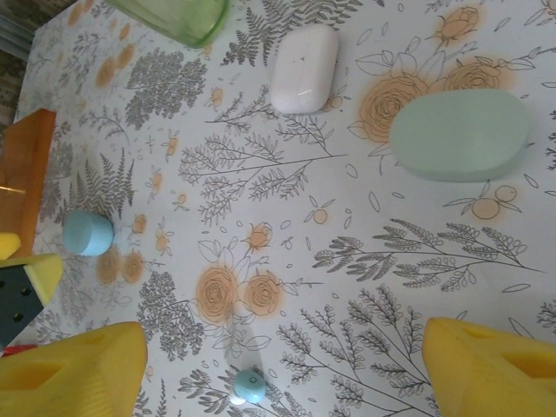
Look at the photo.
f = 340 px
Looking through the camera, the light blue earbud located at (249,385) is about 20 cm away.
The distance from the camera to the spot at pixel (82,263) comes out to 36 cm.
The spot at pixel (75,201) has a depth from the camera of 39 cm.
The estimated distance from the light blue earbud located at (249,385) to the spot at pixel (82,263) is 25 cm.
